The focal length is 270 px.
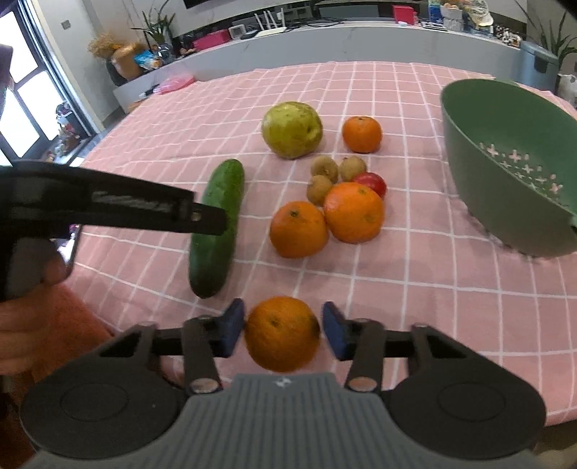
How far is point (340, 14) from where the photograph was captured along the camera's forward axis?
1436mm

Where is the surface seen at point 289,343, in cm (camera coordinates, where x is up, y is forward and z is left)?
(-4.7, 12.1, -0.2)

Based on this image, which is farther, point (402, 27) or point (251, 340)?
point (402, 27)

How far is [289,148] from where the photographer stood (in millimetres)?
258

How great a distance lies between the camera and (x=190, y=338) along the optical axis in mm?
81

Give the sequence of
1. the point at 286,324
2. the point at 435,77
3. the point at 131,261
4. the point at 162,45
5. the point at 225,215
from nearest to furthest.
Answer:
the point at 286,324 < the point at 225,215 < the point at 131,261 < the point at 435,77 < the point at 162,45

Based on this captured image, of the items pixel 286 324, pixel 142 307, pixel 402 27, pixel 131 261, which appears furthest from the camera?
pixel 402 27

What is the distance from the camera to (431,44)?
106.2 centimetres

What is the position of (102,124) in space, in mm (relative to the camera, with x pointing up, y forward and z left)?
(1222, 2088, 1880)

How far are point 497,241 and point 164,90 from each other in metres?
2.142

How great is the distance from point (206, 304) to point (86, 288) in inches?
6.95

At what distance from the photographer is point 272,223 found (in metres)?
0.201

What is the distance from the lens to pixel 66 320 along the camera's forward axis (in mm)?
164

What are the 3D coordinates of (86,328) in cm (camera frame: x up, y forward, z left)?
(-7.3, 17.8, 17.3)

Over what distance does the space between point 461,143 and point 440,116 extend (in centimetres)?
19.2

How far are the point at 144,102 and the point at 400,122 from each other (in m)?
0.724

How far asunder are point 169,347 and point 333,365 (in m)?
0.110

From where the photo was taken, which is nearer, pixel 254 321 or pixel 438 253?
pixel 254 321

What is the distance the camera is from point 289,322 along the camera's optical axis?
4.91 inches

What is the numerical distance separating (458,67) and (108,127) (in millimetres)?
3008

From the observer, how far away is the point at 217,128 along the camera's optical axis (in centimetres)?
38.0

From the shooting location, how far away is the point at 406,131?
0.275 m

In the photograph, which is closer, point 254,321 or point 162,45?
point 254,321
